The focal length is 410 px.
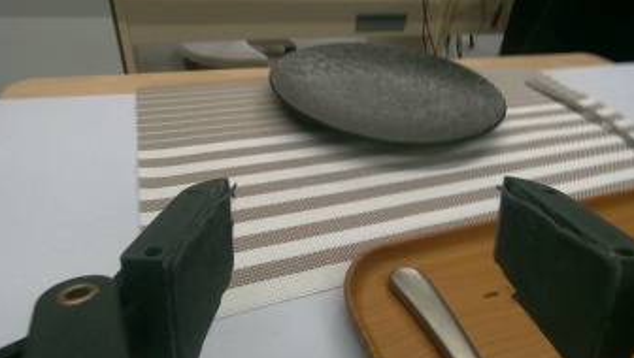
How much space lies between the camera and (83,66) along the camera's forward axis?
4.112 ft

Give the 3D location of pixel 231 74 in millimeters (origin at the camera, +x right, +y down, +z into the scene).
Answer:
(-96, -118, 463)

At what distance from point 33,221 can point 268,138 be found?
158mm

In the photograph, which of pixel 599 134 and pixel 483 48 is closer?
pixel 599 134

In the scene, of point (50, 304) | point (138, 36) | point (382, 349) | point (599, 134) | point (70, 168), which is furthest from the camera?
point (138, 36)

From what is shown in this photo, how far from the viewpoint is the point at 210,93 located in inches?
14.45

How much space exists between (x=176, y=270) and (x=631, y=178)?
359mm

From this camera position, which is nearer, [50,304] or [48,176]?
[50,304]

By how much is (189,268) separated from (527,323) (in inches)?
6.91

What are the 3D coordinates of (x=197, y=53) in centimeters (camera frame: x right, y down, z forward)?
(-53.7, -56.3, 184.2)

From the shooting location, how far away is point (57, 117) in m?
0.313

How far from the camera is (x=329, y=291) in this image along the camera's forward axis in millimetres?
200

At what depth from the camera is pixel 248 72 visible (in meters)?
0.473

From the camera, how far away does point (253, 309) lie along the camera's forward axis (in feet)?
0.618

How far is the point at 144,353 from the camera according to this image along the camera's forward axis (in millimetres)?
71

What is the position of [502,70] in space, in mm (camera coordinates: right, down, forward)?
(221, -129, 483)

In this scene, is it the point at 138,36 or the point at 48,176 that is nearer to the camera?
the point at 48,176

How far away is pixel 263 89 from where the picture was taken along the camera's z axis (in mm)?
384

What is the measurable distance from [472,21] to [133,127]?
1.671 m

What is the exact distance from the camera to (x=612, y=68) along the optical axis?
530 millimetres

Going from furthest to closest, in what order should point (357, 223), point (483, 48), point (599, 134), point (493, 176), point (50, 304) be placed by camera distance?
point (483, 48), point (599, 134), point (493, 176), point (357, 223), point (50, 304)

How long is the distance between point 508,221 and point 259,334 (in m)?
0.124

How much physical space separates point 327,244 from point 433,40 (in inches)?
63.50
